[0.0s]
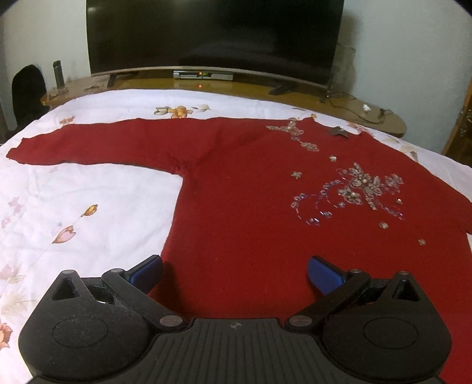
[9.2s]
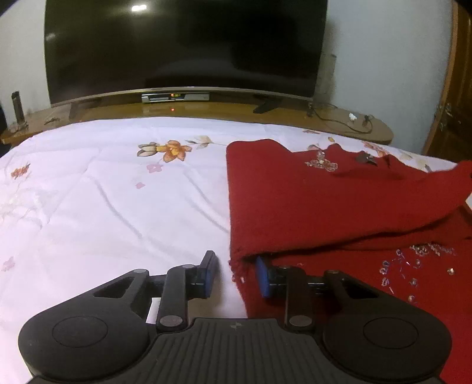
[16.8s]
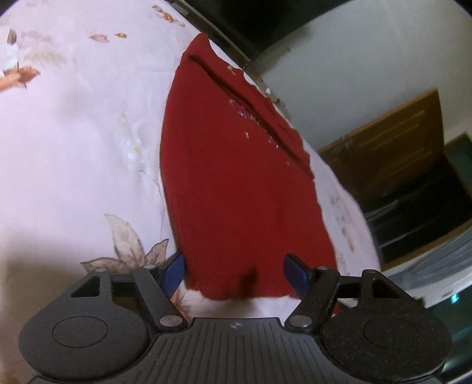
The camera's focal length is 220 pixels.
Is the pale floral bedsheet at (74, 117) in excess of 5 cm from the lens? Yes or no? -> Yes
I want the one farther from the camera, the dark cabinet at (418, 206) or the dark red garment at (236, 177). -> dark cabinet
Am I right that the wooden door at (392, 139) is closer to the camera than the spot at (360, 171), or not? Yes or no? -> Yes
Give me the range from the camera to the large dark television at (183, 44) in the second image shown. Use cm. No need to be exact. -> 61
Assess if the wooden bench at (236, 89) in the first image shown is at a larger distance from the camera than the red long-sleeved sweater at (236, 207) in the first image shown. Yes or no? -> Yes
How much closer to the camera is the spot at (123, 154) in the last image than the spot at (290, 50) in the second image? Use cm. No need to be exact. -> 48
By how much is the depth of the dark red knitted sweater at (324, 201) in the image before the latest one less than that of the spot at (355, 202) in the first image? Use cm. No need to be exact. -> 6
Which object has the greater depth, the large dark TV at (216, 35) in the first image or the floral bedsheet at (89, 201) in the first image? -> large dark TV
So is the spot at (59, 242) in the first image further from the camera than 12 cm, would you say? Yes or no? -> Yes
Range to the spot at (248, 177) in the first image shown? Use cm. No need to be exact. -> 25
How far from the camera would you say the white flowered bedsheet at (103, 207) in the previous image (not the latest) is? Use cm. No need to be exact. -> 18
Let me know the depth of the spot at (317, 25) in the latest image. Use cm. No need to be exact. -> 91
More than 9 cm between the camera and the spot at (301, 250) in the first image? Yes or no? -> Yes
